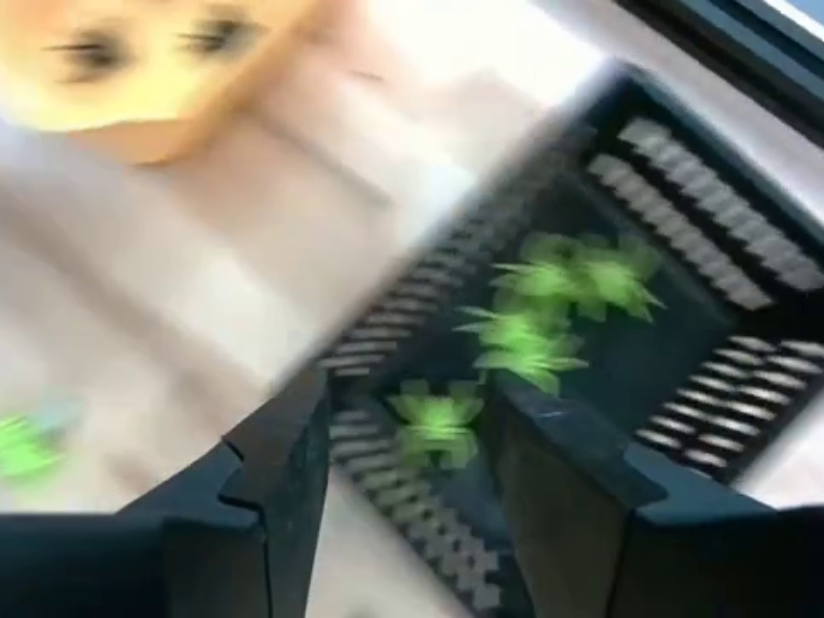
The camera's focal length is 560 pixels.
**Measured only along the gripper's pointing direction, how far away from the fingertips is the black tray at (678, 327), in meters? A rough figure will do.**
Around 0.10 m forward.

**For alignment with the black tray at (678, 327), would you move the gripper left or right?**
The black tray at (678, 327)? right.

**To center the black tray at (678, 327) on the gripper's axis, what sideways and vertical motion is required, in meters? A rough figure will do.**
It's 0.11 m right and 0.03 m down in the gripper's frame.

